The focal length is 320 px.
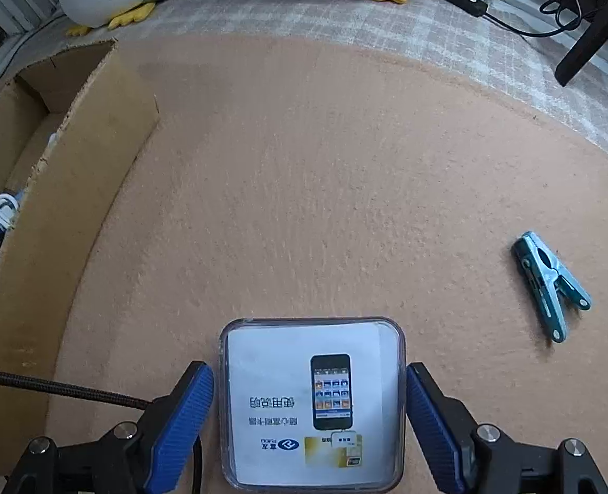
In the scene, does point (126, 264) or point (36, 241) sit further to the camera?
point (126, 264)

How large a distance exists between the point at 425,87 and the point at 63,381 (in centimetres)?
28.2

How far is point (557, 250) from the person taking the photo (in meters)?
0.135

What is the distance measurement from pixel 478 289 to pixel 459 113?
0.105m

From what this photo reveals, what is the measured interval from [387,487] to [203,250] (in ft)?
0.436

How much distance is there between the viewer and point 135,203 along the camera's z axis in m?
0.167

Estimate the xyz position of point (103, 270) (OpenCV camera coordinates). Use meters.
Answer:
(-0.113, 0.010, 0.157)

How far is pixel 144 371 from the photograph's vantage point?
13.8 centimetres

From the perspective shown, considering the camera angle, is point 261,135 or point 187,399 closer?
point 187,399

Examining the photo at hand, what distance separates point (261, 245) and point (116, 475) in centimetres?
11.6

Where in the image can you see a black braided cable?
[42, 385]

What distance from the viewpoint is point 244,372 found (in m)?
0.110

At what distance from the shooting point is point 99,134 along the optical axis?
134mm

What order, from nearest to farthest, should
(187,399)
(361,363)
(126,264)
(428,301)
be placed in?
(187,399) < (361,363) < (428,301) < (126,264)

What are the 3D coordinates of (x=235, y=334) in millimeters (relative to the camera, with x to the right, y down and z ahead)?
(-26, 32, 115)

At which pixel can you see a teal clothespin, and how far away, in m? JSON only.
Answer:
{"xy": [550, 285], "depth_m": 0.119}

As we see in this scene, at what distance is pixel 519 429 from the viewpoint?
0.111 meters

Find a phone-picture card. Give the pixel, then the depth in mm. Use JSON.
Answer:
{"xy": [313, 402], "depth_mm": 104}

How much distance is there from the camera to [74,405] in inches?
5.32

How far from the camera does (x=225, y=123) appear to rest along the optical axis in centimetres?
17.6
